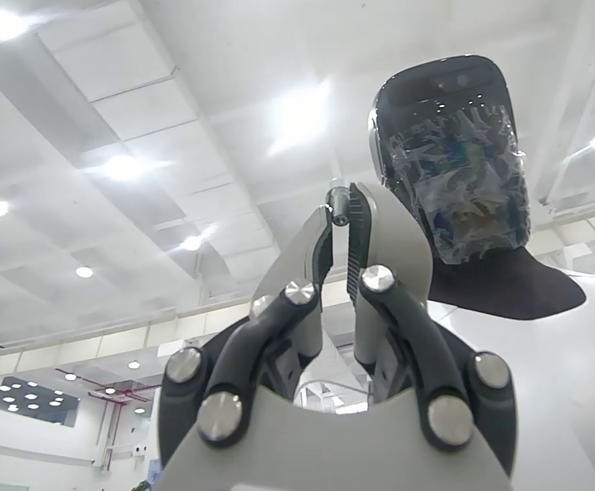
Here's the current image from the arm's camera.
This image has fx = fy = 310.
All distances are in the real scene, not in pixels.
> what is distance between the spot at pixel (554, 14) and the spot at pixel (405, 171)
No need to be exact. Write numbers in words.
Three hundred fifty-nine centimetres.
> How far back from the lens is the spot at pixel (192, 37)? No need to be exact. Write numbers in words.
Two hundred fifty-eight centimetres.
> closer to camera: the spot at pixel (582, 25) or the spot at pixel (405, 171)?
The spot at pixel (405, 171).
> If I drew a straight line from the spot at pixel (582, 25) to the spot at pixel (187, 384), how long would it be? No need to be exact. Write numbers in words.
Three hundred ninety-seven centimetres.
